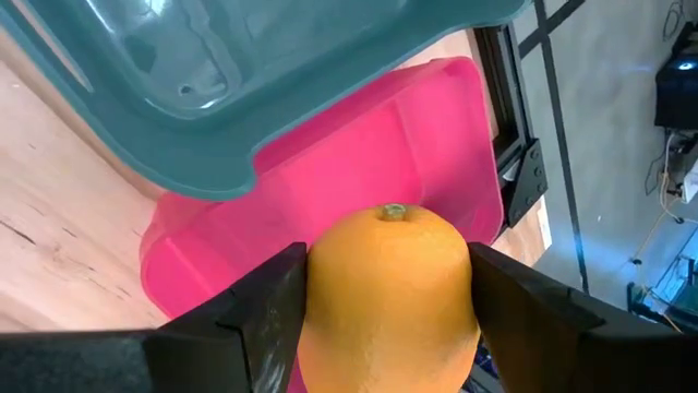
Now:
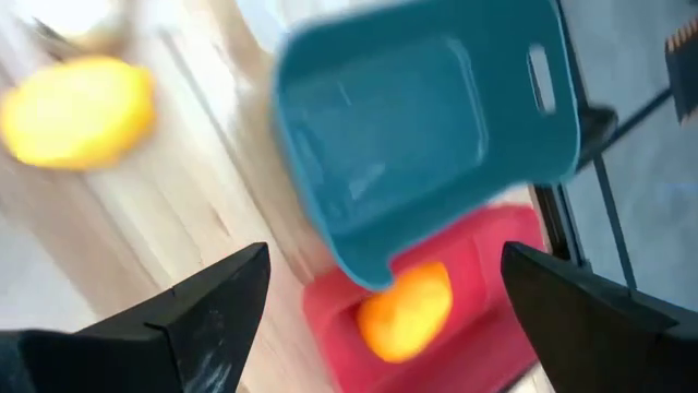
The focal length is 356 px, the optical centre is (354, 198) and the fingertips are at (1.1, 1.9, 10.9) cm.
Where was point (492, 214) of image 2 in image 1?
[418, 69]
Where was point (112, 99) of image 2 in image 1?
out of view
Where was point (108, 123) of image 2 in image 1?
out of view
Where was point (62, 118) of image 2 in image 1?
out of view
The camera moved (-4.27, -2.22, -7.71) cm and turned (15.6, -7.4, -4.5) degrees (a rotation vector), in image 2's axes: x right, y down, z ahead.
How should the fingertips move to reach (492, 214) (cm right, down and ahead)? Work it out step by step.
Same point in image 1: (418, 69)
Lens distortion: small
With the camera's turn undone = (418, 69) rotated by (-15.6, 7.4, 4.5) degrees = (468, 176)
Disparity in y = 176 - 214 = -38 px
Pixels from centre = 176 - 198 = -22 px
Depth = (focal length * move down - pixels from centre * move ahead) / disparity = (356 * (-2.22) - (-22) * (-7.71)) / (-38) = (-790.32 - 169.62) / (-38) = -959.94 / (-38) = 25.3 cm
Right of the camera = (x - centre x) * depth / focal length = (492 - 354) * 25.3 / 356 = 9.8 cm
Down from the camera = (y - centre y) * depth / focal length = (214 - 198) * 25.3 / 356 = 1.1 cm
Offset = (right, down, depth) - fingertips = (9.8, 1.1, 25.3) - (1.1, 1.9, 10.9) = (8.7, -0.8, 14.4) cm
Between the fingers? no
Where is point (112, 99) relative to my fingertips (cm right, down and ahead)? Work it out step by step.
Same point in image 1: out of view, so can't triangulate
Depth ~ 16.8 cm
Right of the camera ~ -11.6 cm
Down from the camera ~ -4.7 cm
Offset = (right, down, depth) - fingertips = (-11.6, -4.7, 16.8) - (1.1, 1.9, 10.9) = (-12.7, -6.6, 5.9) cm
Between the fingers? no
